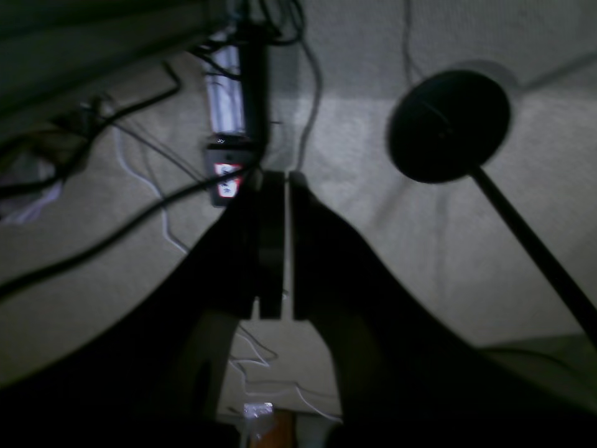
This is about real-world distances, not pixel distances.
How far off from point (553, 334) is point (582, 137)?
0.534 meters

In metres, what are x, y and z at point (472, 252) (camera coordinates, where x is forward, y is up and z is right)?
(0.748, -0.061, 0.369)

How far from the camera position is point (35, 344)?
1.067 m

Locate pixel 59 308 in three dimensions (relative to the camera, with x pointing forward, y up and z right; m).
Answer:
(0.967, -0.250, -0.710)

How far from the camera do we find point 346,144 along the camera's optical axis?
0.621 meters

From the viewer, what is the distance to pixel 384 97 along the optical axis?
1.867 feet

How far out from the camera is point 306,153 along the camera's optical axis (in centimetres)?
63.2

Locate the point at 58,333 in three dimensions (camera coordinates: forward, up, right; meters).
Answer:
(1.033, -0.346, -0.762)

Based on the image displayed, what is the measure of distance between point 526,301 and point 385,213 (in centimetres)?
42.7

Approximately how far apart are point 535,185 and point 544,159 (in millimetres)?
51

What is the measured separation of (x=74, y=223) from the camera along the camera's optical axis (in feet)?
2.589

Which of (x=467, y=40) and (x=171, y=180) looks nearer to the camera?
(x=467, y=40)

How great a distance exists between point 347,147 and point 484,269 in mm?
426

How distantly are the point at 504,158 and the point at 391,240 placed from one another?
253 millimetres

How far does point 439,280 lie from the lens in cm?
79.7

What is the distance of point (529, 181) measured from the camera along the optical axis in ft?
2.117

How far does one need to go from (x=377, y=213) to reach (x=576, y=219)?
380mm

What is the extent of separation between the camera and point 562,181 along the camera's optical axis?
0.643 metres

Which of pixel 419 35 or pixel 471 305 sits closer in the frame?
pixel 419 35

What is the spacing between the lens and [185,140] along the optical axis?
0.659 meters

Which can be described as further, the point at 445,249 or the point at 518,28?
the point at 445,249
